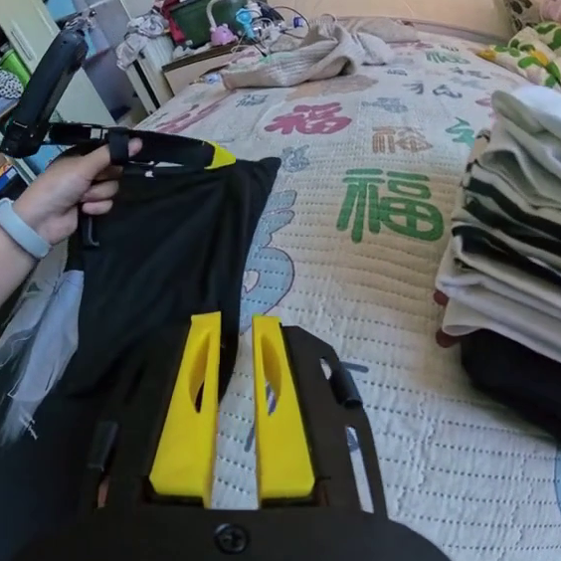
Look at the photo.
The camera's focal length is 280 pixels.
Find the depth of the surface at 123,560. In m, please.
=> 0.028 m
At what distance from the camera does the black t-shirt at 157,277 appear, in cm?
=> 23.0 cm
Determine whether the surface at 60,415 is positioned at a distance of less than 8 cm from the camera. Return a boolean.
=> False
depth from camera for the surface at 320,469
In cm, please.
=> 5.8 cm
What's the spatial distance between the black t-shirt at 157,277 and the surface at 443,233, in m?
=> 0.245 m
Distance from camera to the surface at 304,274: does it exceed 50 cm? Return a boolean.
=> False
